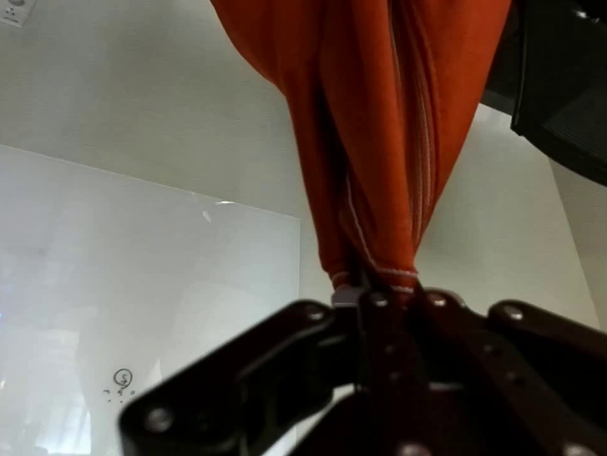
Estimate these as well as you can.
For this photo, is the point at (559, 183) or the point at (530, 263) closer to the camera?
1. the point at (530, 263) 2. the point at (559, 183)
1

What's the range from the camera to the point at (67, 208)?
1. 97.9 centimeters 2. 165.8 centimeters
1

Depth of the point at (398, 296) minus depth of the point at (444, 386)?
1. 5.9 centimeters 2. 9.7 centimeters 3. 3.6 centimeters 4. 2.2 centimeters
3

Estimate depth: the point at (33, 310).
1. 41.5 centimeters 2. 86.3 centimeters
2

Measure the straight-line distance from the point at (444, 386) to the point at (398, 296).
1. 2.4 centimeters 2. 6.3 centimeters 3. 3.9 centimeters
3

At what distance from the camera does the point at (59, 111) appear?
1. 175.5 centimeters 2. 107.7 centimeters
2

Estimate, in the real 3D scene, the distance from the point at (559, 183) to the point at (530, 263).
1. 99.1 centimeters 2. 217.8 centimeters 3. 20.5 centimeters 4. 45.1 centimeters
4

